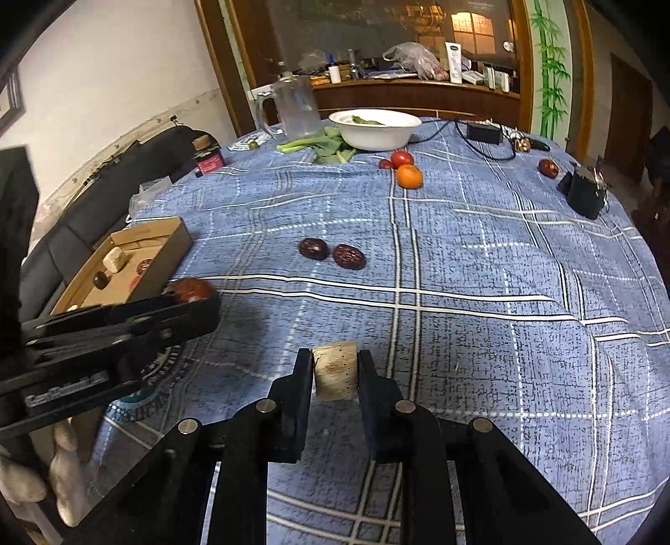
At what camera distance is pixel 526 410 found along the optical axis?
107 mm

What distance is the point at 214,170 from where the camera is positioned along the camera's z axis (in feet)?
1.459

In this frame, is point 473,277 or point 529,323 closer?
point 529,323

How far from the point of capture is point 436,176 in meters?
0.283

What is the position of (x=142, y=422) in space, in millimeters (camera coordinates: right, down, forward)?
(-149, 105, 142)

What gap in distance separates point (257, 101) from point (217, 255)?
34.8 centimetres

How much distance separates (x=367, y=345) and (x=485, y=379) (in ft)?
0.262

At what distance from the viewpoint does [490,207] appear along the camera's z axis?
0.235 m

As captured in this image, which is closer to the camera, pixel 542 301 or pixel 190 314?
pixel 190 314

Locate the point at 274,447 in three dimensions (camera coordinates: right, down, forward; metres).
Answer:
(-0.016, 0.044, 0.062)

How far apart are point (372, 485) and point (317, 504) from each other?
0.031 metres

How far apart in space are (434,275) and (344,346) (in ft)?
0.370

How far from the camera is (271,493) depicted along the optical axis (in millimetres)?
106

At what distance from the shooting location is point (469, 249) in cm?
19.1

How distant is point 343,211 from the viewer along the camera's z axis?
10.20 inches

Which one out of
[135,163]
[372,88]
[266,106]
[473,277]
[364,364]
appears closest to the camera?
[364,364]

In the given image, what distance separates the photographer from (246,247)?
10.12 inches

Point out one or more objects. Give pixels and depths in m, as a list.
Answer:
- pale cut chunk [335,370]: 0.107 m
- tablecloth [482,273]: 0.174 m
